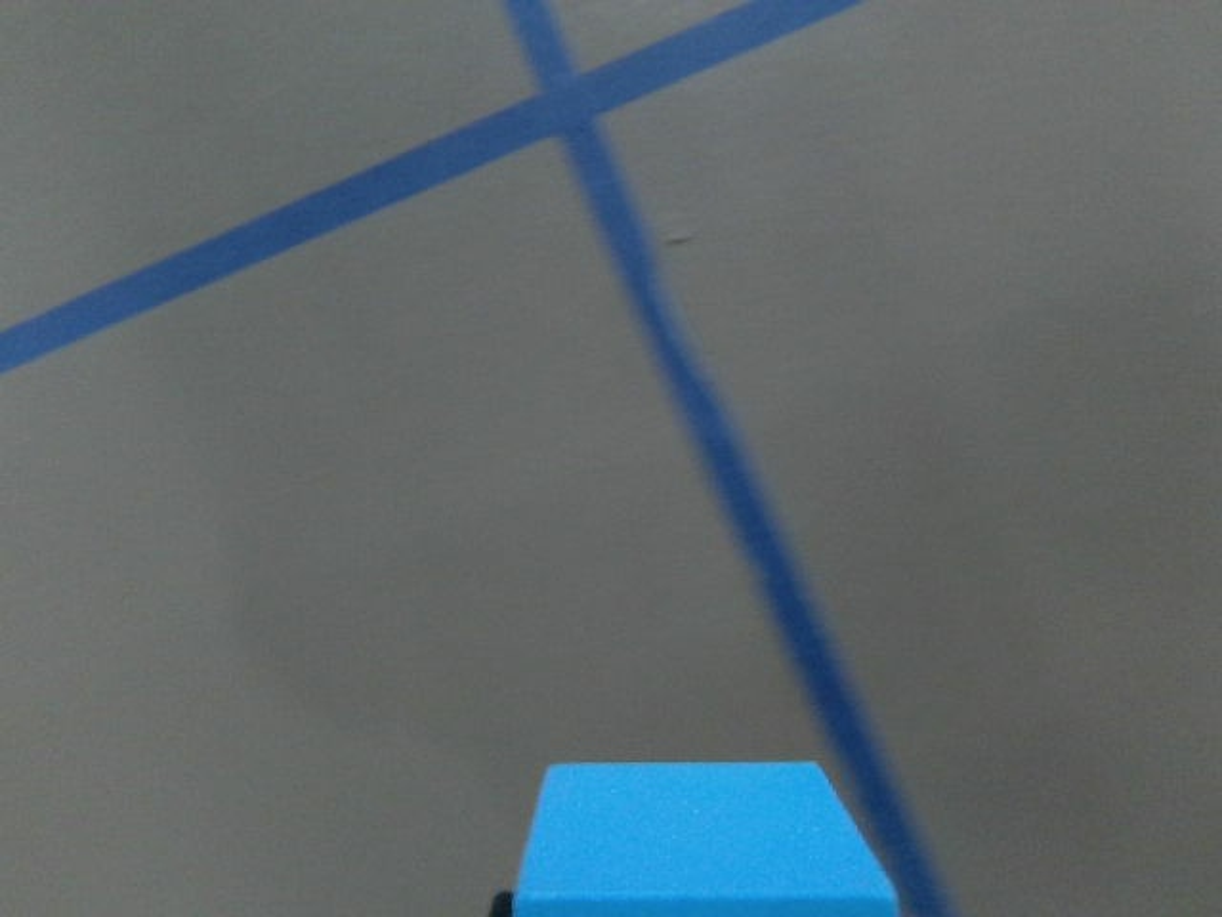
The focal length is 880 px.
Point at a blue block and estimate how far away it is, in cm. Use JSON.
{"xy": [631, 839], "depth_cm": 13.0}
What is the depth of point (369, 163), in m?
0.214
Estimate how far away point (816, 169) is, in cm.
19.9
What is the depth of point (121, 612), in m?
0.227
